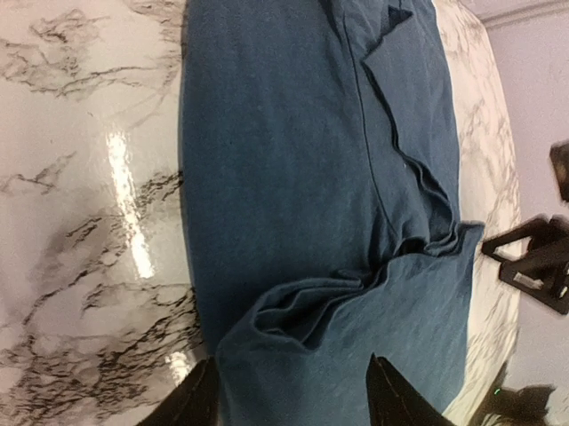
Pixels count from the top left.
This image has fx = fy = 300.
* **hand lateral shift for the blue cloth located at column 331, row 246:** Right 2.1 centimetres
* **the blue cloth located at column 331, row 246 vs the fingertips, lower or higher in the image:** Higher
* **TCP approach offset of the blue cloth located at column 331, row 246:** 7.9 centimetres
